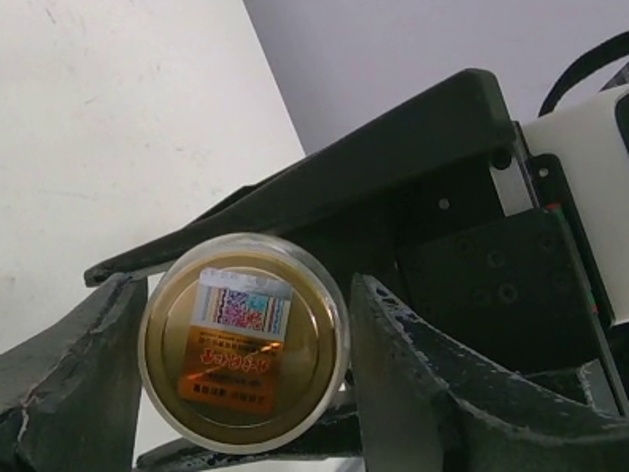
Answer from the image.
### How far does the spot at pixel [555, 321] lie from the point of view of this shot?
About 16.9 centimetres.

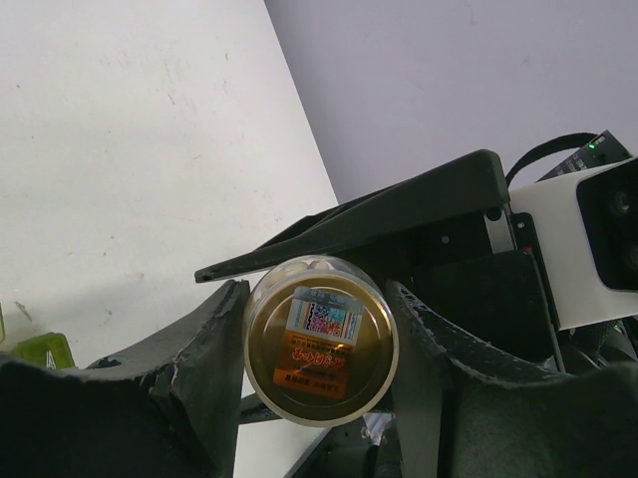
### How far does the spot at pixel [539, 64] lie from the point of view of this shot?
About 53.5 centimetres.

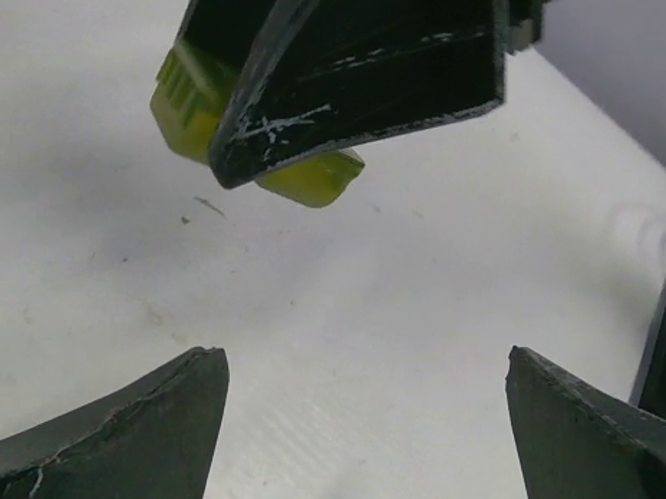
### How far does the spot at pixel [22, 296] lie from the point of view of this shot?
About 20.3 centimetres.

